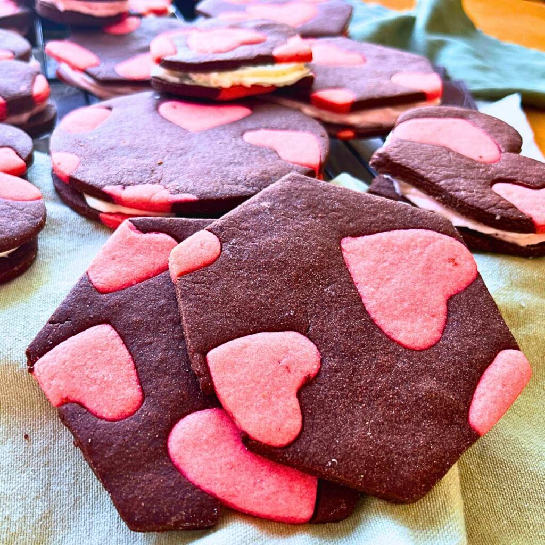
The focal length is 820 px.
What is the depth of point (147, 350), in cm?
17.0
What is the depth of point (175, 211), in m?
0.204
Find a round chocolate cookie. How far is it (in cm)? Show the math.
Pixel: (181, 154)
Edges: (52, 160), (327, 145)
Size in the image = sqrt((327 - 52)**2 + (160 - 145)**2) = 275 px
True size ~ 7.3 cm
Distance = focal length * true size / size in the image = 820 * 7.3 / 275 = 21.8 cm
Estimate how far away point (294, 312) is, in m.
0.172
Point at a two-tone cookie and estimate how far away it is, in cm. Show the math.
Pixel: (347, 335)
Edges: (195, 236), (489, 427)
Size in the image = sqrt((489 - 195)**2 + (427 - 236)**2) = 351 px
True size ~ 7.4 cm
Distance = focal length * true size / size in the image = 820 * 7.4 / 351 = 17.3 cm
